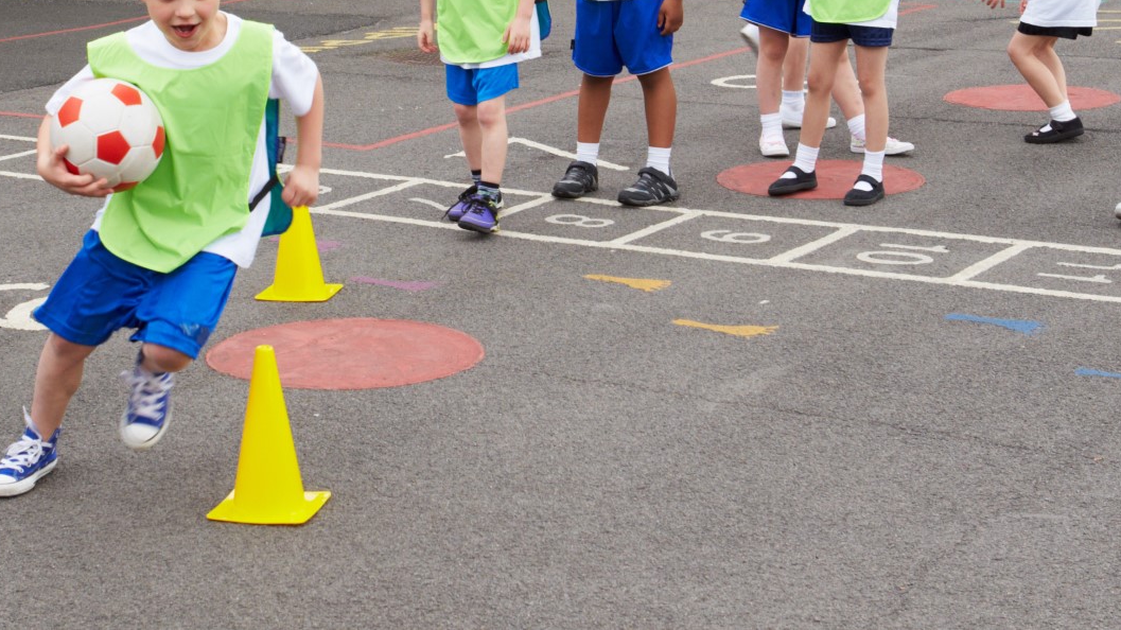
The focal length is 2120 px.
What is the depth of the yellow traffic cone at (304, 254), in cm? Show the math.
Edges: (302, 206), (302, 302)
Real span ≈ 32.7 cm
Apparent span = 302 - 206 = 96 px
Distance = focal length × real span / apparent span = 2120 × 32.7 / 96 = 722.1 cm
